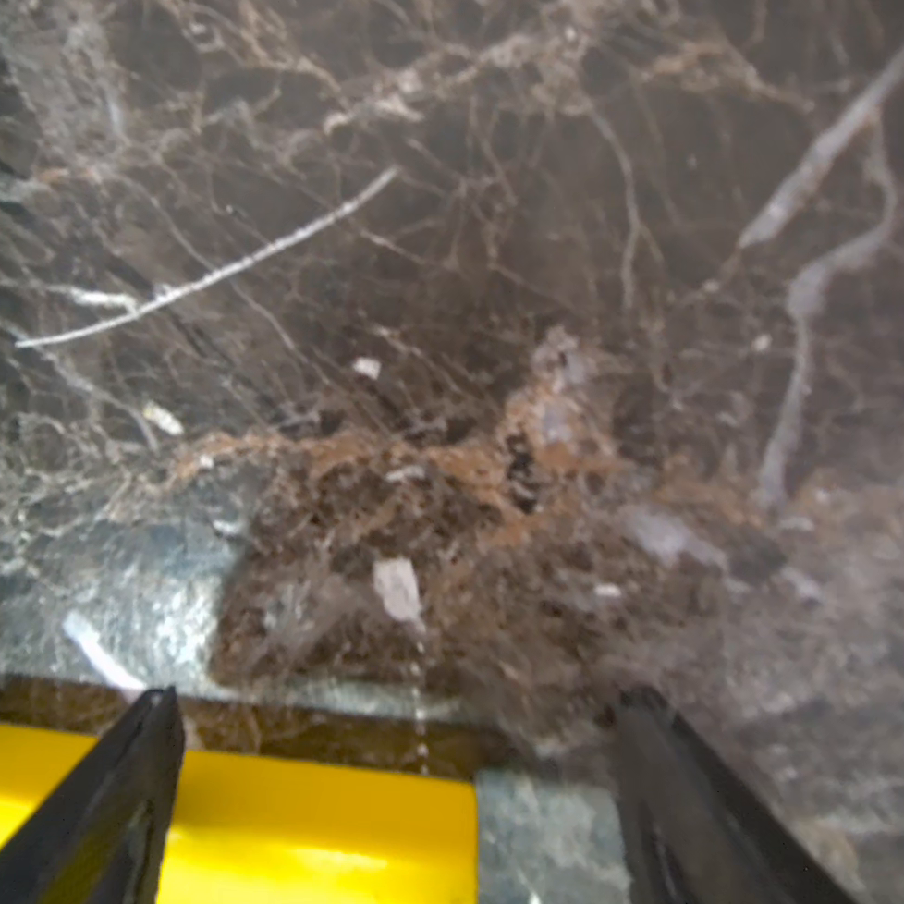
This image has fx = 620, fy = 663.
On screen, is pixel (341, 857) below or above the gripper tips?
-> below
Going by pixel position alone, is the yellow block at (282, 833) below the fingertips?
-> yes
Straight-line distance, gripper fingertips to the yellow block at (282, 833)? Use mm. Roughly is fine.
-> 21 millimetres
